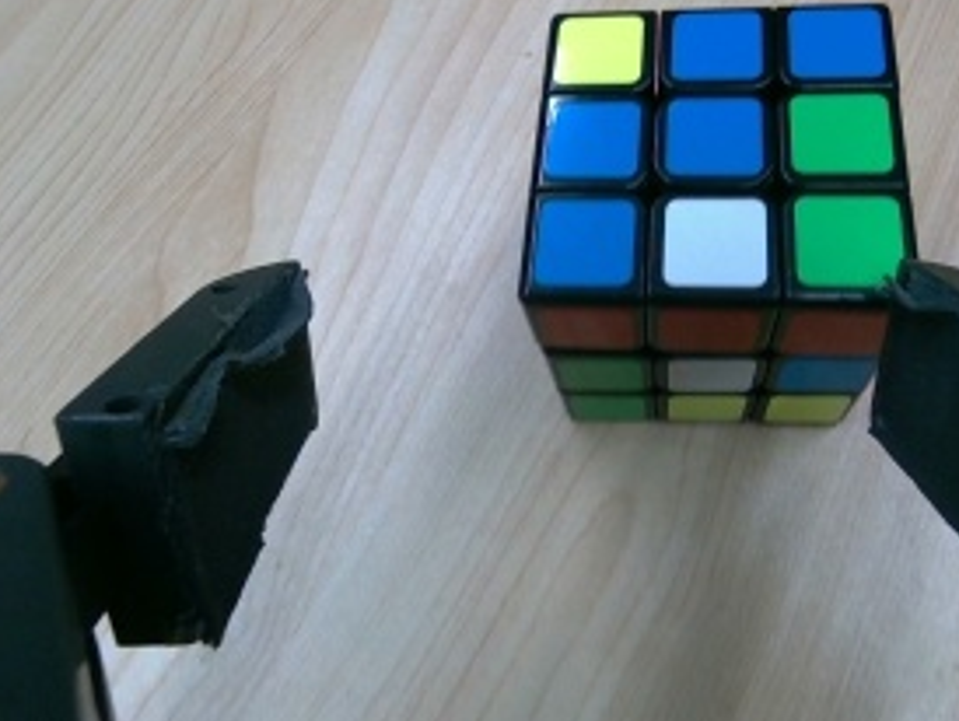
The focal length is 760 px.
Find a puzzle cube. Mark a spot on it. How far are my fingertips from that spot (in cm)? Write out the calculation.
Where the fingertips would meet: pixel (611, 369), depth ~ 11.2 cm
Puzzle cube: pixel (719, 211), depth ~ 10.8 cm
Forward = object depth - fingertip depth = 10.8 - 11.2 = -0.4 cm
Right of the fingertips ~ 1.5 cm
Down from the fingertips ~ -2.3 cm
Distance = sqrt(forward**2 + right**2 + down**2) = sqrt((-0.4)**2 + 1.5**2 + (-2.3)**2) = 2.8 cm
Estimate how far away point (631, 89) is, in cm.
11.8
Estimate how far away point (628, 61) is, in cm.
12.1
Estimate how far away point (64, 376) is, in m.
0.181
